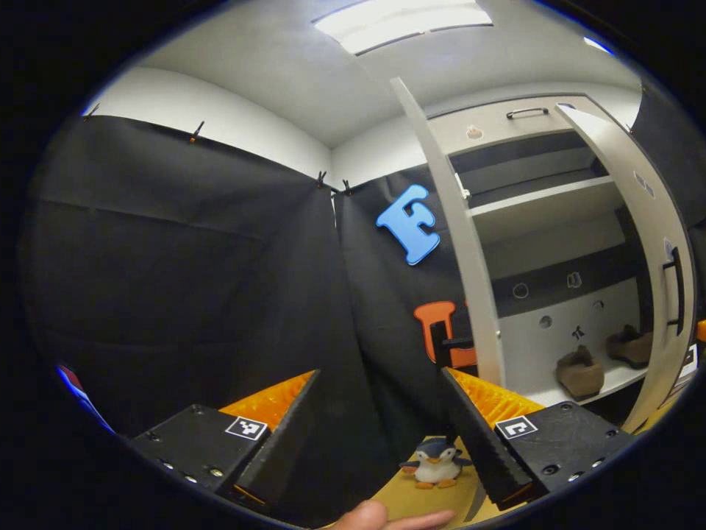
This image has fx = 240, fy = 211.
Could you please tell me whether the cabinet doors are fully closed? No, they are open.
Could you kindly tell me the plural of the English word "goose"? Geese
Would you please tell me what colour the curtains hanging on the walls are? The curtains are black.
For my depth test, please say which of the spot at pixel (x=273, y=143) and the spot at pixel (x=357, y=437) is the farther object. The spot at pixel (x=273, y=143)
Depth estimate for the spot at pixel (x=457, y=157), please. Roughly 427 millimeters
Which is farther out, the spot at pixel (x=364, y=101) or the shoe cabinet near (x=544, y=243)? The spot at pixel (x=364, y=101)
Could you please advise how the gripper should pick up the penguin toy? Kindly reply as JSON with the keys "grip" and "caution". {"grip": "Close the jaws gently around the middle of its body", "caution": "Keep clear of the person's hand nearby"}
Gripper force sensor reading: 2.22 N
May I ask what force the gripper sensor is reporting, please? 2.22 N
